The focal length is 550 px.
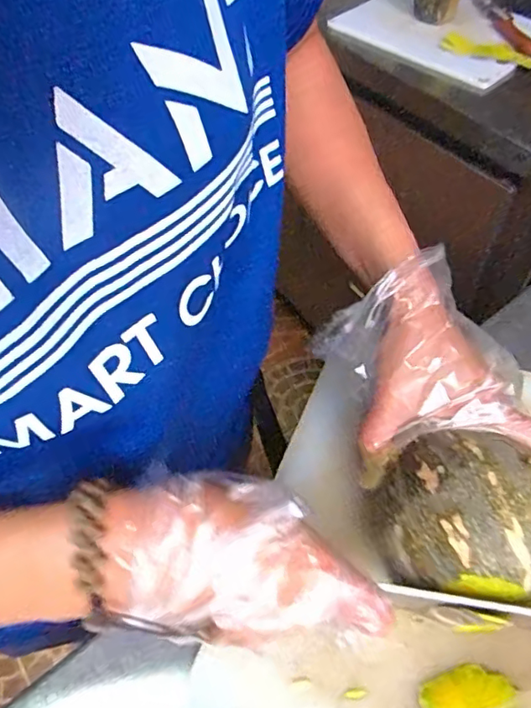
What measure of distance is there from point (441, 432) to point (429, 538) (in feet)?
0.209

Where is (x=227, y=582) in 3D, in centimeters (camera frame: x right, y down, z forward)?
(-1.6, 9.4, 23.2)

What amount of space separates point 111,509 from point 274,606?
0.080m

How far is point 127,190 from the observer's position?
0.627 feet

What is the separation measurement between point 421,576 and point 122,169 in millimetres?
236

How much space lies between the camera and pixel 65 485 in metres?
0.251

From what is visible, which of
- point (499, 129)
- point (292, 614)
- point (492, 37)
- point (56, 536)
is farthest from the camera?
point (492, 37)

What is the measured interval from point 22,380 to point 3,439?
1.27 inches

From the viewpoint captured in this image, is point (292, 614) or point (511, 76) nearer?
point (292, 614)

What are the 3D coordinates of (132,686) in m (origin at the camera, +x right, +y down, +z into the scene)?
(-0.079, 0.196, 0.335)

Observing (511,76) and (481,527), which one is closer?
(481,527)

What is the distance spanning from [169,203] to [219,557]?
5.69 inches

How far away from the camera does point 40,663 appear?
105.1 cm

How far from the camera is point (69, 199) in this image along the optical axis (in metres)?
0.183

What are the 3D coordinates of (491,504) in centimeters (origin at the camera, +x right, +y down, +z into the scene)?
(11.0, 7.3, 27.1)

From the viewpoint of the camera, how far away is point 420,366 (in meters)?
0.308

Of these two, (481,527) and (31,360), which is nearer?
(31,360)

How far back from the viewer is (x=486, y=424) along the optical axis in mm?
314

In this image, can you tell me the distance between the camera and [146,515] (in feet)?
0.734

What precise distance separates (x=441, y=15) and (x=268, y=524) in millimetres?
795

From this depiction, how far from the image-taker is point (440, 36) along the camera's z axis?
76.8cm

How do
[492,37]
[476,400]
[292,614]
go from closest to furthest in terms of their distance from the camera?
[292,614], [476,400], [492,37]

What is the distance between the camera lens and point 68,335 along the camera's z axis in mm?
198
